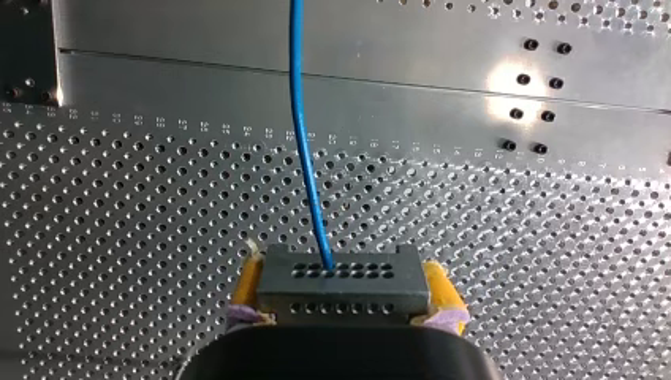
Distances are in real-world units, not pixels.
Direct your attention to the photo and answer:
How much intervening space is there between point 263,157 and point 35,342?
324 mm

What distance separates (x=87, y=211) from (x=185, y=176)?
0.11 meters

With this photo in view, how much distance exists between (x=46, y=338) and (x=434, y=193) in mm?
436

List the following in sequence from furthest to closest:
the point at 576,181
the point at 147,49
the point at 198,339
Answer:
the point at 198,339
the point at 576,181
the point at 147,49

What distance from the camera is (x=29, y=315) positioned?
50.2 cm

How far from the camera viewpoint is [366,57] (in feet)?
1.40

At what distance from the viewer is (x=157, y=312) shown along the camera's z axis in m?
0.50

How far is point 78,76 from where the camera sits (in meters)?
0.43

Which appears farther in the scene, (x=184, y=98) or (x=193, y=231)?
(x=193, y=231)

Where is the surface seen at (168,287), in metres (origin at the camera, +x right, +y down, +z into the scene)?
(-0.174, 0.087, 0.493)

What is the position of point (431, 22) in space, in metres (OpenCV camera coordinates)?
(0.082, -0.157, 0.417)

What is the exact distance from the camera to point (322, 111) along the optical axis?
1.442 feet

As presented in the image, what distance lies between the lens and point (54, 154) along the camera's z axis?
450 millimetres

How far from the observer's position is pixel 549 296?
50.2 cm

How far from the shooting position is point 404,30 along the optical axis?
418mm

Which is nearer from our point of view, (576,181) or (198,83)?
(198,83)

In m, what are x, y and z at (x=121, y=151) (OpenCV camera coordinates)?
(-0.203, -0.049, 0.449)

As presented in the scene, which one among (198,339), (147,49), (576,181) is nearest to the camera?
(147,49)

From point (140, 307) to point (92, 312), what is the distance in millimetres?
50

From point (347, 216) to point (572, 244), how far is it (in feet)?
0.75

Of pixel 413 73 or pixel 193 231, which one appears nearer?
pixel 413 73

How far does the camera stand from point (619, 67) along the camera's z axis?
430 millimetres

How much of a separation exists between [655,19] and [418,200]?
260mm
